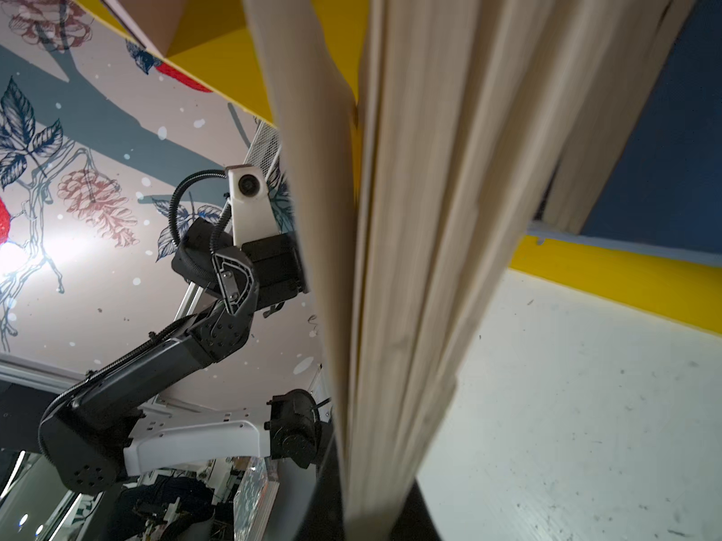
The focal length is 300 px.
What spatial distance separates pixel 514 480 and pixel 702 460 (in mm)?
136

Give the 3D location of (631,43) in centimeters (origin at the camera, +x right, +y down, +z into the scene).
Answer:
(12.2, -9.6, 13.4)

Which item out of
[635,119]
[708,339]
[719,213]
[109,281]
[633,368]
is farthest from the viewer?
[109,281]

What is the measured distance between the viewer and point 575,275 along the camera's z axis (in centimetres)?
28.5

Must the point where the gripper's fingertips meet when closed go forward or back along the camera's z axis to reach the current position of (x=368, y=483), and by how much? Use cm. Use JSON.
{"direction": "back", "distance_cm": 3.3}

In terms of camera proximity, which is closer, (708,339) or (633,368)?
(708,339)

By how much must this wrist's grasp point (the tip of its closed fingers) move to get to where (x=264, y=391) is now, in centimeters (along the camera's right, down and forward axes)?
(-26.2, 25.9, 74.2)

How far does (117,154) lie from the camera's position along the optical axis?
639 millimetres

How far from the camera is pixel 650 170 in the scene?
131 mm

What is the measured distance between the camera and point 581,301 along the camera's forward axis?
282mm

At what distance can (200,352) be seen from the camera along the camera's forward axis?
399 millimetres

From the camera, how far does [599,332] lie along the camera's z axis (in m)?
0.26

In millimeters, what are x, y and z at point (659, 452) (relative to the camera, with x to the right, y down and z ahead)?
(198, 114, 200)

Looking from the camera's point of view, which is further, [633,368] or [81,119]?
[81,119]

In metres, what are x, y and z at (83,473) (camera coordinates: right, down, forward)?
(-0.352, 0.242, 0.395)

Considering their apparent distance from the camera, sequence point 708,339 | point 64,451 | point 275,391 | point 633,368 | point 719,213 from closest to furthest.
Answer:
point 719,213
point 708,339
point 633,368
point 64,451
point 275,391

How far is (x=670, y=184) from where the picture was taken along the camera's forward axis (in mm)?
122

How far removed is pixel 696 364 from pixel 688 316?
0.098ft

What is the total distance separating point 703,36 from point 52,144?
0.91 meters

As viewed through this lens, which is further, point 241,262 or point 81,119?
point 81,119

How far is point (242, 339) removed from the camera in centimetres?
40.8

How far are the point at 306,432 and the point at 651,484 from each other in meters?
0.41

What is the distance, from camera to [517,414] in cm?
29.6

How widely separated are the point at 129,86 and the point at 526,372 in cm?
83.3

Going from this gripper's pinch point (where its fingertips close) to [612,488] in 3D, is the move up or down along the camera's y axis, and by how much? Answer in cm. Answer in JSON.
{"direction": "down", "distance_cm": 9.5}

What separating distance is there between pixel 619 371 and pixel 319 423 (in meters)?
0.44

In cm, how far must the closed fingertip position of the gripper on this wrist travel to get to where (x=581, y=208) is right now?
14.1
